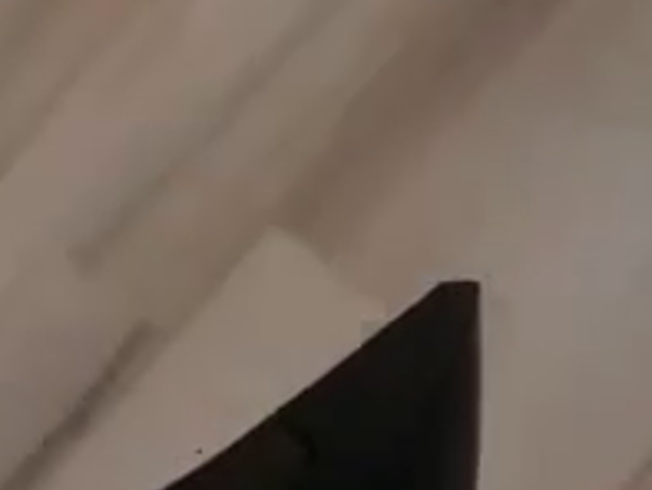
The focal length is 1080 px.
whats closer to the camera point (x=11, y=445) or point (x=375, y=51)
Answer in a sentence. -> Point (x=375, y=51) is closest.
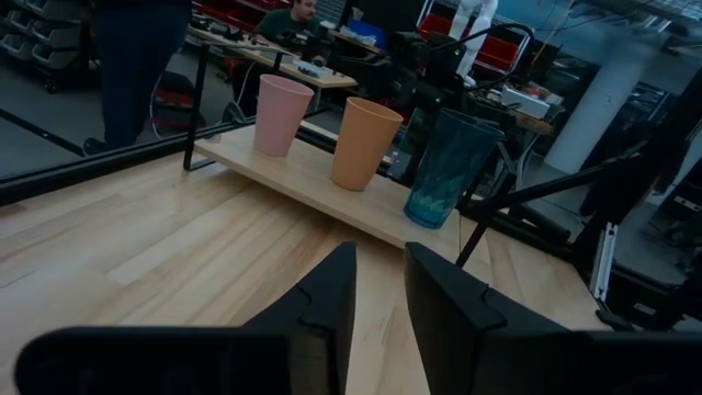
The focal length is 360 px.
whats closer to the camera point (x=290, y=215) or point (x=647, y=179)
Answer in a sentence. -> Point (x=290, y=215) is closest.
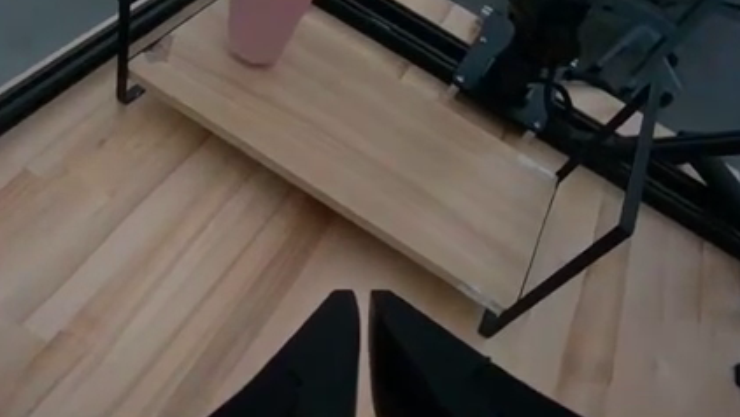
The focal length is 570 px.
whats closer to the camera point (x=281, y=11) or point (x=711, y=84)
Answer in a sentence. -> Point (x=281, y=11) is closest.
